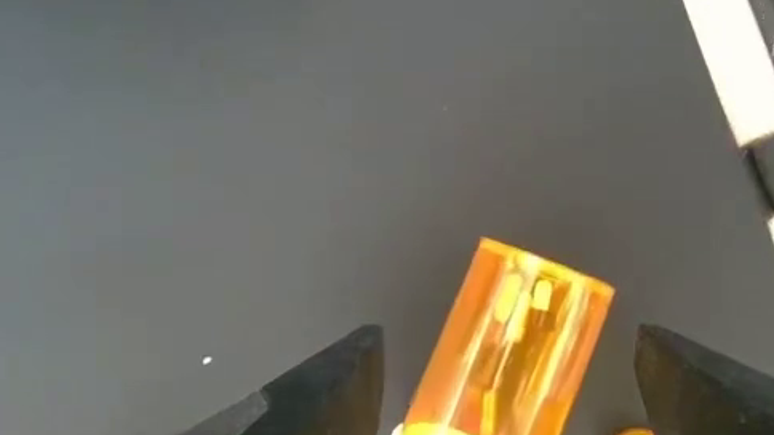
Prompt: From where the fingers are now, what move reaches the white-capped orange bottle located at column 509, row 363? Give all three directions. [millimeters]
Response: Right by 1 mm, then down by 6 mm, then forward by 7 mm

